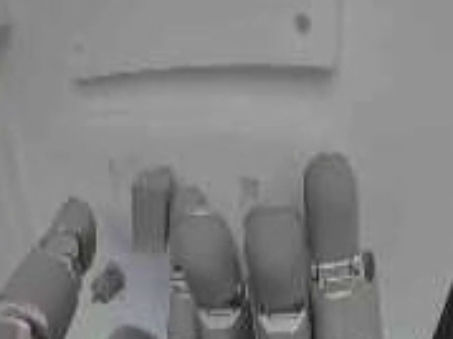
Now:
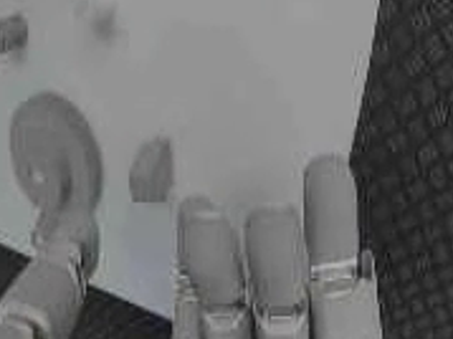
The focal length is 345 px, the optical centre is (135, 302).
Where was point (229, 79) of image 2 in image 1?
out of view
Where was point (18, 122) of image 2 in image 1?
out of view
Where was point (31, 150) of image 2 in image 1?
out of view
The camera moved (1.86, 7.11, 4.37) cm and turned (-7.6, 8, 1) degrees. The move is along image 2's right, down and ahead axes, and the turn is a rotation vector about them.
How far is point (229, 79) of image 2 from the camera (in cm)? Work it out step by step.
Same point in image 1: out of view, so can't triangulate
Depth by eye ≈ 11.5 cm
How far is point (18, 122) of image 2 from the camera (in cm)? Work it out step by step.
Same point in image 1: out of view, so can't triangulate
Depth by eye ≈ 16.7 cm
